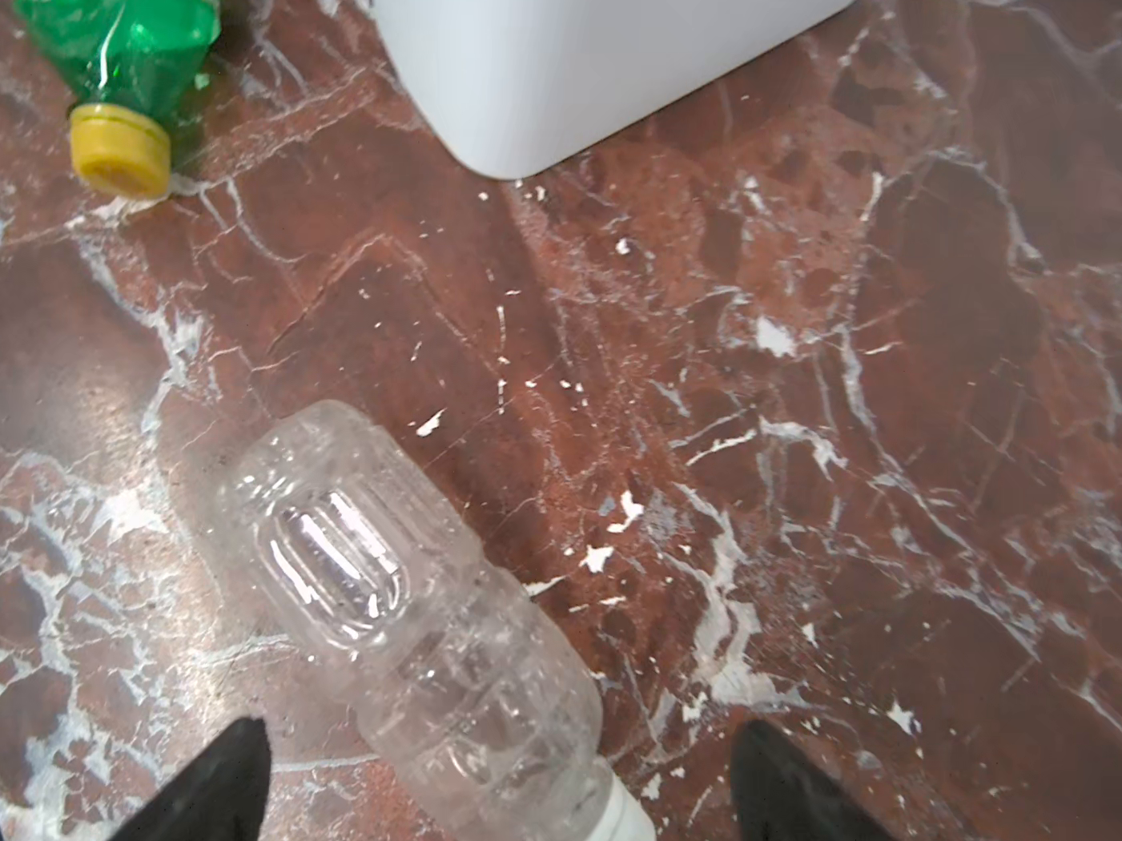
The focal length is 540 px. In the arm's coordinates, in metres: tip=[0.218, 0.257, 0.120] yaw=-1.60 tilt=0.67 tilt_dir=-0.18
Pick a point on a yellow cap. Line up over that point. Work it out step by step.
Yellow cap: pixel (120, 145)
Where the gripper would land: (462, 675)
Gap right in the picture ~ -0.119 m
Gap up in the picture ~ 0.161 m
Picture right, in the arm's axes = (cos(yaw), sin(yaw)) = (cos(-1.60), sin(-1.60)) = (-0.029, -1.000)
Picture up, in the arm's axes = (-sin(yaw), cos(yaw)) = (1.000, -0.029)
Move = gap right * picture right + gap up * picture up = -0.119 * (-0.029, -1.000) + 0.161 * (1.000, -0.029) = (0.164, 0.114) m
Target = tip + move = (0.218, 0.257) + (0.164, 0.114) = (0.382, 0.371) m
Length of the move = sqrt(0.164**2 + 0.114**2) = 0.200 m
Already lined up (within 0.02 m)? 0.200 >= 0.02, so no
